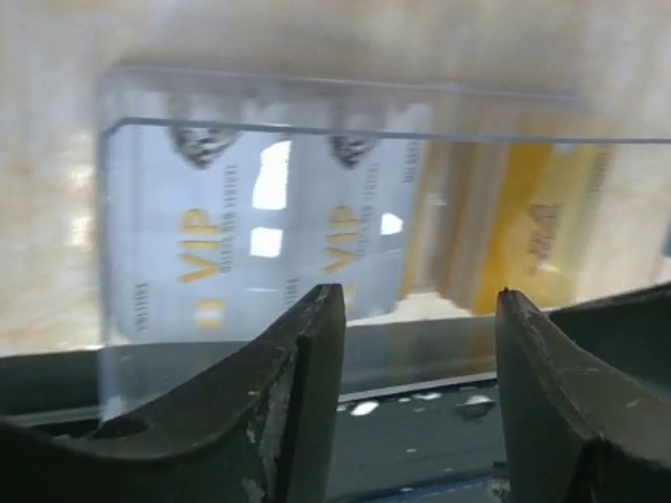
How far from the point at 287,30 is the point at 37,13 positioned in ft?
0.24

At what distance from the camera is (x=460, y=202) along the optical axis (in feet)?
0.86

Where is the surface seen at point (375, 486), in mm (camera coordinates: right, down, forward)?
(21, 116, 335)

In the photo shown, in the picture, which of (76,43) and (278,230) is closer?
(76,43)

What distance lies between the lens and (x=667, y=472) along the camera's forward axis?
4.3 cm

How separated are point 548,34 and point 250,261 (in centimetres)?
14.6

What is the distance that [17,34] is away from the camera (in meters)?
0.20

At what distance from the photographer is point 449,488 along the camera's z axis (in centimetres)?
35.3

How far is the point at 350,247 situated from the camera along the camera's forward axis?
24.9 centimetres

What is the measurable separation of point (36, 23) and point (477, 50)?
14.8 centimetres

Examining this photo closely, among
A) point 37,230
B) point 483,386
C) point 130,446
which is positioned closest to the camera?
point 130,446

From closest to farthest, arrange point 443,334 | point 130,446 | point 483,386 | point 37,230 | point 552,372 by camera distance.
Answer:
point 130,446
point 552,372
point 37,230
point 443,334
point 483,386

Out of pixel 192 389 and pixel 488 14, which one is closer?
pixel 192 389

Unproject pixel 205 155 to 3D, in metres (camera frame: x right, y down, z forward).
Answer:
(-0.039, -0.030, 0.210)

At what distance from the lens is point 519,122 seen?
269 millimetres

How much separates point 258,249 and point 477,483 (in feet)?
0.68

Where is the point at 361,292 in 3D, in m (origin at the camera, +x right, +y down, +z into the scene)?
(0.011, 0.016, 0.260)

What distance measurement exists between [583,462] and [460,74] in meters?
0.21

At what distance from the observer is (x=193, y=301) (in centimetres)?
23.2

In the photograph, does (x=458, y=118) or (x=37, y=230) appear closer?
(x=37, y=230)

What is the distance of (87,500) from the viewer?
4.5 cm

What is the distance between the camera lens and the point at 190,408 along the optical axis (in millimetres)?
84
